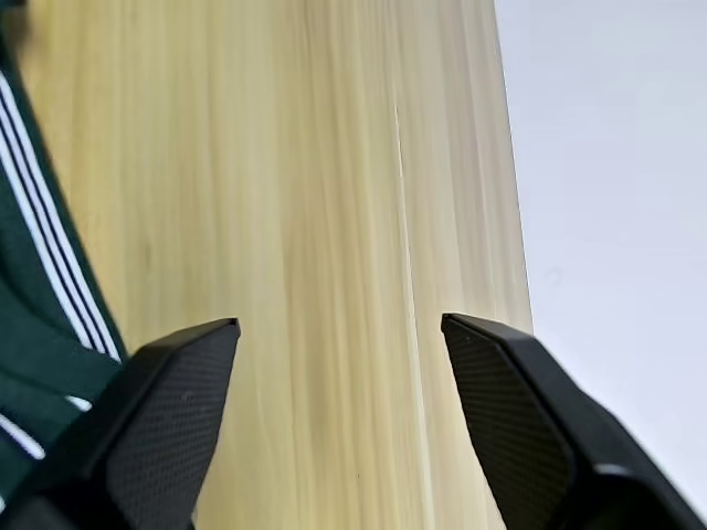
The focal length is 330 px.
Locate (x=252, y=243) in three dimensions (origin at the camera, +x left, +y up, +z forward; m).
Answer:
(0.050, 0.022, 0.169)

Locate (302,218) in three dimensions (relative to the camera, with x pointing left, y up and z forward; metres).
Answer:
(0.029, 0.041, 0.198)

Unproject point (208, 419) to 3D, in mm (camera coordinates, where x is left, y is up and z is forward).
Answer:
(34, -31, 79)

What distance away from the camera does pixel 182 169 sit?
0.147m

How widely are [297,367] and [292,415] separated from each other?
0.025 metres

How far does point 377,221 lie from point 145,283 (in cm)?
16.3

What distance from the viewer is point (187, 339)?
0.074 metres

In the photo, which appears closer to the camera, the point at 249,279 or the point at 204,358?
the point at 204,358

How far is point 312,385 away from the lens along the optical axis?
0.190m

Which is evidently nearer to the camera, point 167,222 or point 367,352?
point 167,222

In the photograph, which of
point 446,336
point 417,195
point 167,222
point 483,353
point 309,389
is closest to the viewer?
point 483,353

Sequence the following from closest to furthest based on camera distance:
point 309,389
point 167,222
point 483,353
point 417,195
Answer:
1. point 483,353
2. point 167,222
3. point 309,389
4. point 417,195

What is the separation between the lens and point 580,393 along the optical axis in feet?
0.190

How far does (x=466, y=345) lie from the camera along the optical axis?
3.30 inches

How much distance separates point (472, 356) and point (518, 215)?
445 millimetres

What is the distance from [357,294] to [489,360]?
6.21 inches

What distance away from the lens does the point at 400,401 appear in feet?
0.795

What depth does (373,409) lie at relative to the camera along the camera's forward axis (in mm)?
224

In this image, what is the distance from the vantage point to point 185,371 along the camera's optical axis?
68mm

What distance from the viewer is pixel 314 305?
19.7 centimetres

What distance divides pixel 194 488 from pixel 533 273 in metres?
0.537

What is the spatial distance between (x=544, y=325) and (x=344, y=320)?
1.359ft
